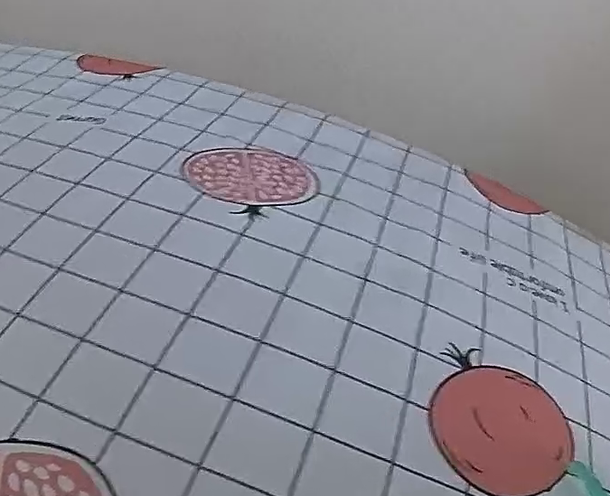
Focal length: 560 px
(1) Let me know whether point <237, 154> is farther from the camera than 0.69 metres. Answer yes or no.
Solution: No.
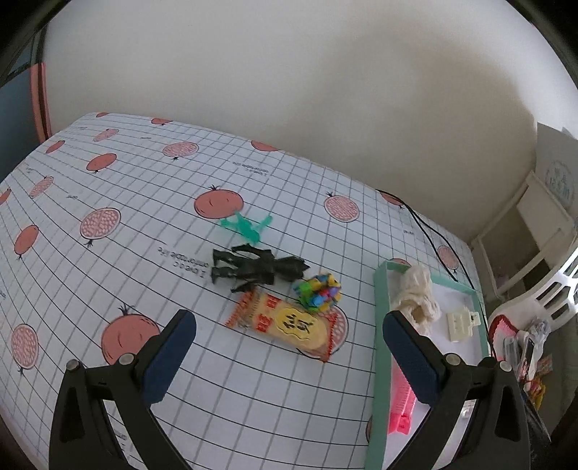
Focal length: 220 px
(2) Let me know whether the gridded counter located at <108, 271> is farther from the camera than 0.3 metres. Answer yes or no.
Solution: No.
